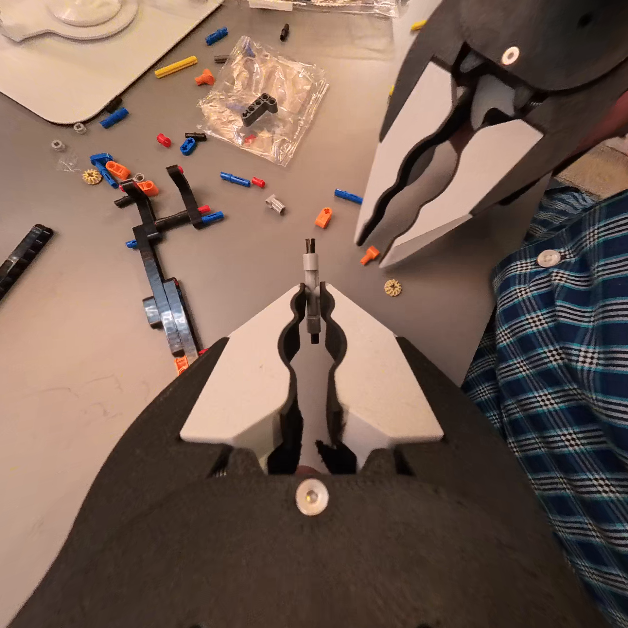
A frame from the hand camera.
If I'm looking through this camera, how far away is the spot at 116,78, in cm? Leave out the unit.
22.7
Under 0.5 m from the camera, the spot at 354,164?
yes
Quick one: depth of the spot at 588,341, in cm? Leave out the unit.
12.6
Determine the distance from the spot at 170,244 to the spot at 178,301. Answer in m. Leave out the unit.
0.049
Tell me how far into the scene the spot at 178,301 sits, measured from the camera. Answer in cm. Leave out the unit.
18.2
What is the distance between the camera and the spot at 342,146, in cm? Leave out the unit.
22.9
